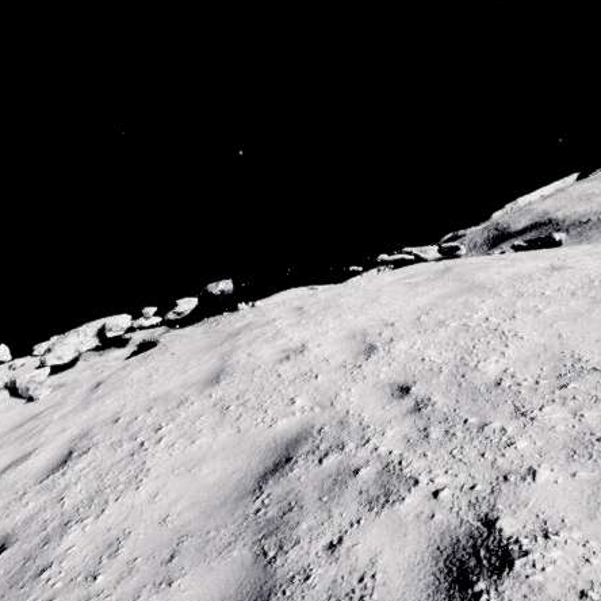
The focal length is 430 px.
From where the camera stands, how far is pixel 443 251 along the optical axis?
1024 cm

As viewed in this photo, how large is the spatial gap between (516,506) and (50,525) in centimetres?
395

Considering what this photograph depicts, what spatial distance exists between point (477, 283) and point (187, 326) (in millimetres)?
8372

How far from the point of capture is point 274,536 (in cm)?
282

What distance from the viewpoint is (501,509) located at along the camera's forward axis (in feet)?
7.93

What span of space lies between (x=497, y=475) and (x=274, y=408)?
98.2 inches

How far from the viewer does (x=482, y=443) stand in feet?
10.3

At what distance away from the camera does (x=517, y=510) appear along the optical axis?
237 cm

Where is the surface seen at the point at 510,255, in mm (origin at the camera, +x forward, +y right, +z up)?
(9813, 4420, 950)

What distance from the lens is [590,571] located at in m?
1.90

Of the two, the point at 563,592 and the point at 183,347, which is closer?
the point at 563,592

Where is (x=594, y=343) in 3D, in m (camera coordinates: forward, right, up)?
(4.16, 2.57, -0.39)

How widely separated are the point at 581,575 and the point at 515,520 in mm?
421

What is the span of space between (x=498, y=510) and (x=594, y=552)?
0.47 m

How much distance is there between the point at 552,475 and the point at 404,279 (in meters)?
6.52

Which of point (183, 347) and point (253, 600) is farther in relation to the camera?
point (183, 347)

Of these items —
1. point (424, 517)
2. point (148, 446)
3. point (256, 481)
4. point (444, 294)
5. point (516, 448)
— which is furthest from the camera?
point (444, 294)

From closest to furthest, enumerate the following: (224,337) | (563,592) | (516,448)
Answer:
(563,592) < (516,448) < (224,337)

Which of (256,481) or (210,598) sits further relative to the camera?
(256,481)

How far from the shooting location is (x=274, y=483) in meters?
3.52

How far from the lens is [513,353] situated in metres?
4.43

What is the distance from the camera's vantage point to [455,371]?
444cm

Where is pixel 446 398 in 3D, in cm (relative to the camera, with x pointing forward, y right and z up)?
(400, 125, -88)
